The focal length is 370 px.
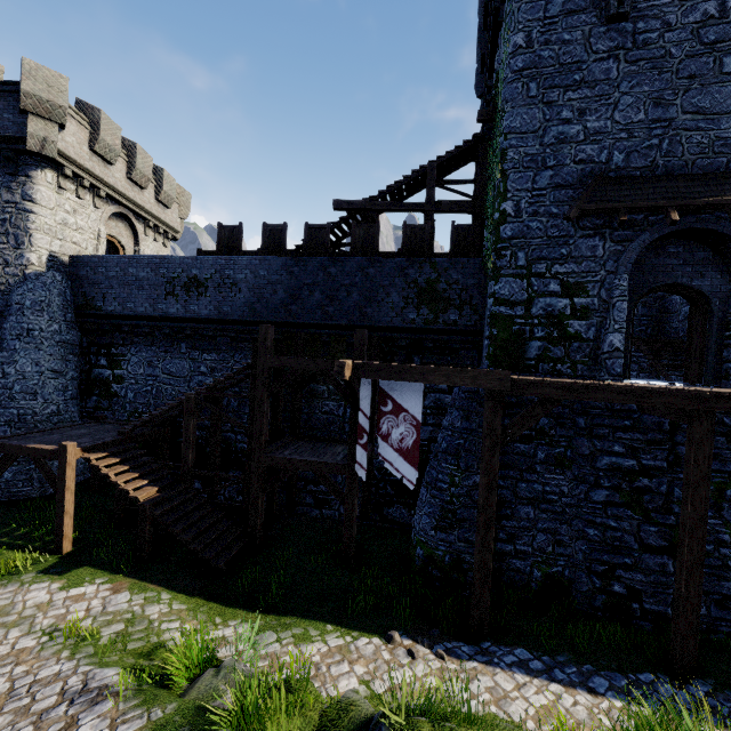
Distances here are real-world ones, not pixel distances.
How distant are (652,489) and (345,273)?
11.5 metres

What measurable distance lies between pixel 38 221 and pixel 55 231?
2.34 feet

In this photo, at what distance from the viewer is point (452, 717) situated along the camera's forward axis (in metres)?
4.64

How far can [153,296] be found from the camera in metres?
15.5

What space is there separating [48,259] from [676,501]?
23180mm

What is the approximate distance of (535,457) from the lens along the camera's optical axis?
10.1 m

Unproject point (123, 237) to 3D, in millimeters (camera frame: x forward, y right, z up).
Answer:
(20141, -13312, 7081)

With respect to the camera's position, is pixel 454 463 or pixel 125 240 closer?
pixel 454 463

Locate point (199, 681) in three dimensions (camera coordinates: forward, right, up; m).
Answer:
(5.92, -2.69, -5.11)

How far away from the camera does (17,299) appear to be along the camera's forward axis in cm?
1444

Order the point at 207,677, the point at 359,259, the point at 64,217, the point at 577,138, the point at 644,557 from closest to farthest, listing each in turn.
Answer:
the point at 207,677
the point at 644,557
the point at 577,138
the point at 359,259
the point at 64,217

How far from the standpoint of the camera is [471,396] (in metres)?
10.6

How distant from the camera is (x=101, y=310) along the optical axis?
15.9 meters

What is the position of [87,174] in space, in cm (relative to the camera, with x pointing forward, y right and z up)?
(1644, -1251, 860)

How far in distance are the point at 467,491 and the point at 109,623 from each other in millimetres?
8897

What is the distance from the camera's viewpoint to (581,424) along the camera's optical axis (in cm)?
998

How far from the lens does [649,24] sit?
393 inches

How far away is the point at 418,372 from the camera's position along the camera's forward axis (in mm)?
8602

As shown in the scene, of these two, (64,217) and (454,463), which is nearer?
(454,463)

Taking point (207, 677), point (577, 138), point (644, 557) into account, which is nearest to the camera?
point (207, 677)

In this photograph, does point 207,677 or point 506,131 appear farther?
point 506,131

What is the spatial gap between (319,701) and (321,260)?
41.4ft

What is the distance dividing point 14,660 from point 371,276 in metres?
13.2
